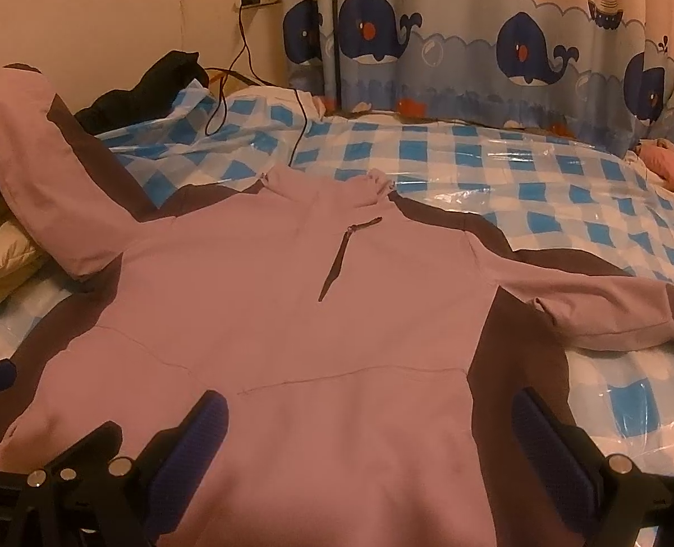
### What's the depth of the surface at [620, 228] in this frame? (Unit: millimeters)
The depth is 466 millimeters.

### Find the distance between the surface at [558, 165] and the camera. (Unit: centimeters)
57.9 centimeters.

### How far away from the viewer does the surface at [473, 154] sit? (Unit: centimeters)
61.9 centimeters, roughly.

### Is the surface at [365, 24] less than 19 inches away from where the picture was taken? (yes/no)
No.

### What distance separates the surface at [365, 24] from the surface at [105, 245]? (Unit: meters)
I'd say 0.834 meters.

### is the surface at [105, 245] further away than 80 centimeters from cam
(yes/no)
No.

